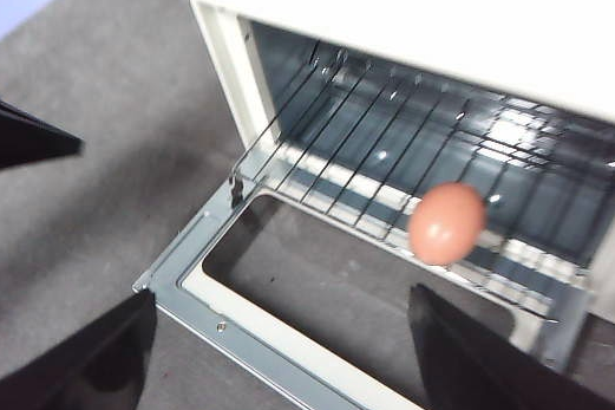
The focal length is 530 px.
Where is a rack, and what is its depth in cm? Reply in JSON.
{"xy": [365, 132], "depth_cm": 49.5}
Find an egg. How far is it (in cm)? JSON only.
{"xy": [446, 223], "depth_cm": 33.4}
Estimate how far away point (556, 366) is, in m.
0.362
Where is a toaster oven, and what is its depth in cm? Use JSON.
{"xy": [407, 44], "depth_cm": 28.7}
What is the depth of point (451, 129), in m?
0.467
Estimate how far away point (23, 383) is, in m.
0.081
